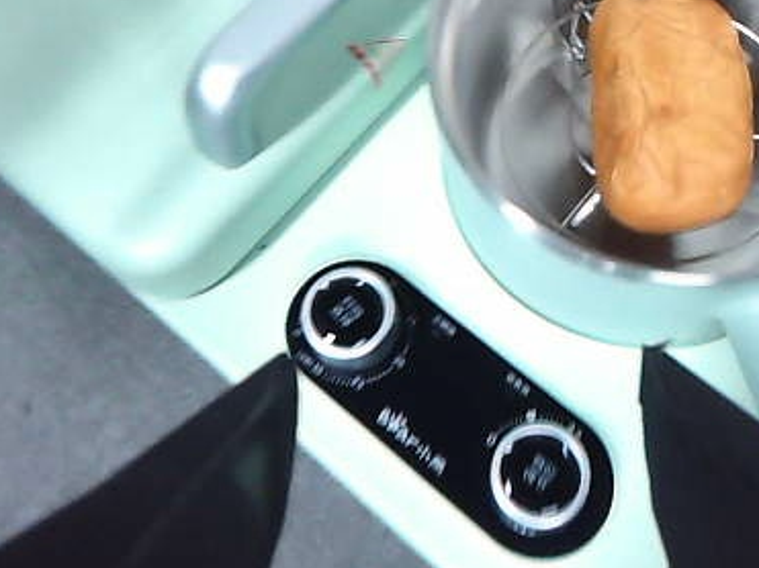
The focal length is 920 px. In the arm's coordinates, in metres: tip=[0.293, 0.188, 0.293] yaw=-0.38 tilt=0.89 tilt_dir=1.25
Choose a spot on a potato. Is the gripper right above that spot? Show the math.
Potato: at (674, 86)
Going straight down, the gripper lands at: (503, 564)
Error right in the image ≈ 0.056 m
Error up in the image ≈ 0.127 m
Image right, in the arm's axes = (cos(yaw), sin(yaw)) = (cos(-0.38), sin(-0.38)) = (0.929, -0.371)
Image up, in the arm's axes = (-sin(yaw), cos(yaw)) = (0.371, 0.929)
Move = error right × image right + error up × image up = 0.056 × (0.929, -0.371) + 0.127 × (0.371, 0.929) = (0.099, 0.097) m
Goal = tip + move = (0.293, 0.188) + (0.099, 0.097) = (0.392, 0.285) m
Length of the move = √(0.099² + 0.097²) = 0.139 m
Lined up (within 0.02 m)? 0.139 ≥ 0.02, so no
